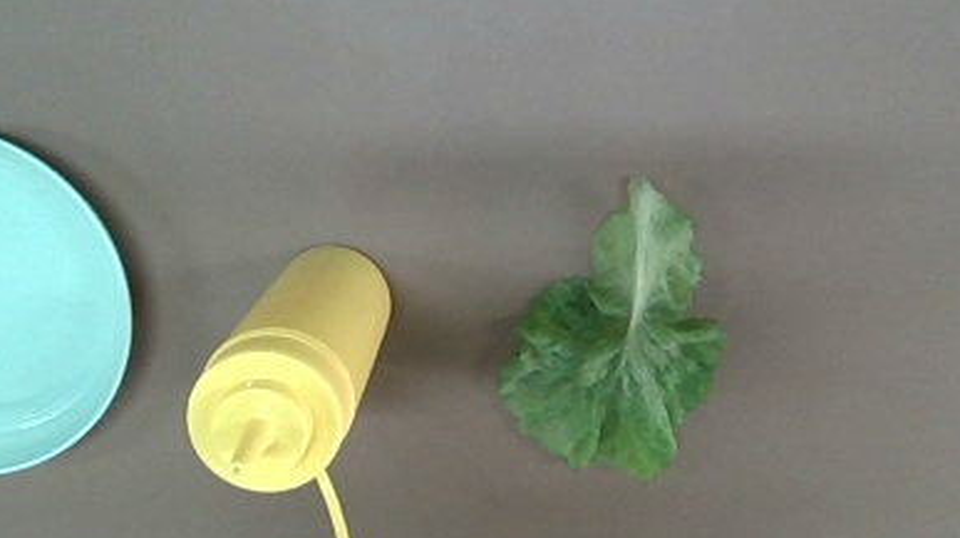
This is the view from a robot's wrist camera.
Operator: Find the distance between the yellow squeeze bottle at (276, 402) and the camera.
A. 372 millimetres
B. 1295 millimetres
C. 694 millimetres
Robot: A
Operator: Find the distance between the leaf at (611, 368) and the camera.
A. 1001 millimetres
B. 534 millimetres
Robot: B
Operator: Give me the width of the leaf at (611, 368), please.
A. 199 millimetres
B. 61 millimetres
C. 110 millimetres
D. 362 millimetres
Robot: C
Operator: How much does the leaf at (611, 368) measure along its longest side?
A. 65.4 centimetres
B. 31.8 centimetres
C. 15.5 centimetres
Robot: C
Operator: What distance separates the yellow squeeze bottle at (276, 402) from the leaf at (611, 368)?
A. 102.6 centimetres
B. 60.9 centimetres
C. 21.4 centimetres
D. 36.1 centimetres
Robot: C
